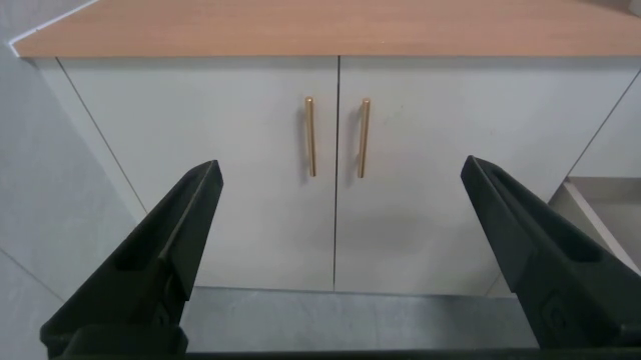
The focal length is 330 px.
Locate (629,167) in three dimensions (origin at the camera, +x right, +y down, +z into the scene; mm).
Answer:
(539, -25, 557)

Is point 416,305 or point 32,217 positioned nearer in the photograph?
point 32,217

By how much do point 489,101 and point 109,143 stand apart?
24.67 inches

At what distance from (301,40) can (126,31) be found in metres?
0.268

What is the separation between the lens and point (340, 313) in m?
1.008

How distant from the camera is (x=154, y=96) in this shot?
494 millimetres

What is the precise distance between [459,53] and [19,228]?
65.5cm

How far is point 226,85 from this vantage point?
0.472 m

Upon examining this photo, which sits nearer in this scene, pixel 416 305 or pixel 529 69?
pixel 529 69

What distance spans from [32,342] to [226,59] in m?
0.533

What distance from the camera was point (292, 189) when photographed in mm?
631

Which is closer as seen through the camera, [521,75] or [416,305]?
[521,75]

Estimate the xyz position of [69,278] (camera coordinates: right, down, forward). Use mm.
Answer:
(-433, 168, 560)

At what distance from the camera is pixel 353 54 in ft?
1.378

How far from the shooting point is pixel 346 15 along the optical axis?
1.661ft

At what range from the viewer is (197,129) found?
1.760 feet

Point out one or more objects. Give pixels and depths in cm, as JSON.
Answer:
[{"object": "cabinet doors", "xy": [250, 180], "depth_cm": 61.8}]

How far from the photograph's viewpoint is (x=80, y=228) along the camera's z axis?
57.7 centimetres
